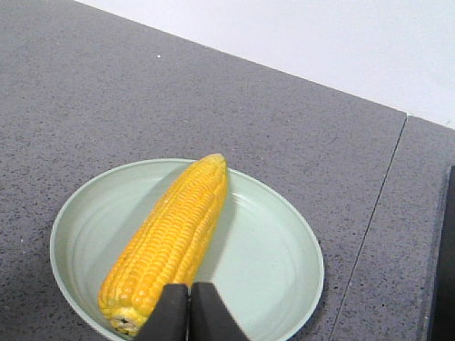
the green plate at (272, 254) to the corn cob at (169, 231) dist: 0.083 meters.
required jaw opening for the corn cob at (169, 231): 0.048 meters.
